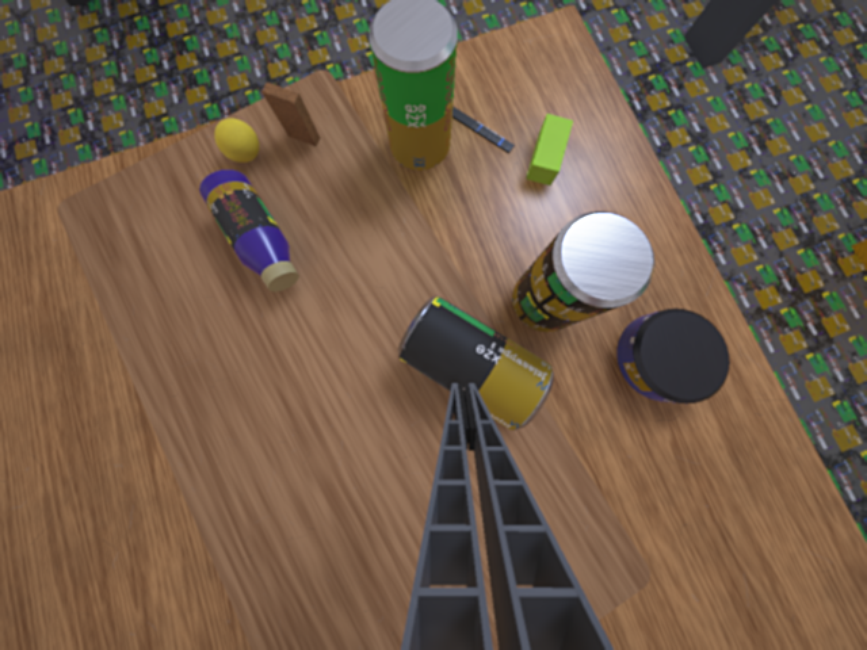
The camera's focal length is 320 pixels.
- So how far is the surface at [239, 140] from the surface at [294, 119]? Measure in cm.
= 6
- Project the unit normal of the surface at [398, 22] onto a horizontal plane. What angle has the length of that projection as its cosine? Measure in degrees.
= 90
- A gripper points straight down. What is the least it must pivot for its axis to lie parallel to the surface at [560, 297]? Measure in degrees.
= 0
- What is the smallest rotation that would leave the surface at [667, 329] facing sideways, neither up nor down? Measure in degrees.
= 90
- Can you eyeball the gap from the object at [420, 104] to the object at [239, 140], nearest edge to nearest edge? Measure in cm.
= 14
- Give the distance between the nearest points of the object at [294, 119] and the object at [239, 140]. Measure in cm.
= 3
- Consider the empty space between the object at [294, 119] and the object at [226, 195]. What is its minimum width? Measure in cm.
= 7
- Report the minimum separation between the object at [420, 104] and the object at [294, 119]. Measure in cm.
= 8
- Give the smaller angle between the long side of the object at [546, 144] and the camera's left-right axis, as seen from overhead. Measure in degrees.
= 73
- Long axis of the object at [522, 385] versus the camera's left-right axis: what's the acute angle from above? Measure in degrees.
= 32
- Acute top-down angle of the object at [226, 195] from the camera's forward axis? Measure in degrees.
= 32
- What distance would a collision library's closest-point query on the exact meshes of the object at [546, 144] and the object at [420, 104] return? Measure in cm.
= 9
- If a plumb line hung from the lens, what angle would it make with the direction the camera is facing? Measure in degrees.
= 9
